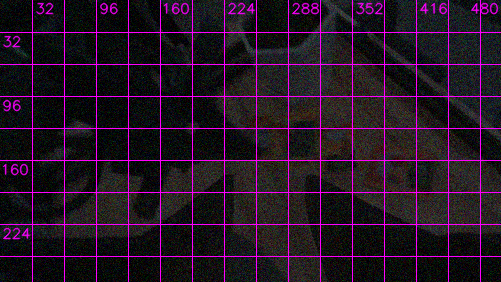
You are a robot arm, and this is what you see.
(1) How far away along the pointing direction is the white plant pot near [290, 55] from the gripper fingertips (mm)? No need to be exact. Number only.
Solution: 264
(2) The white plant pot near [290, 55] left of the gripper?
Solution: nope
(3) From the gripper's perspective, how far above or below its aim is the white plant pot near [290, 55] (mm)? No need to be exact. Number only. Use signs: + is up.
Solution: 45
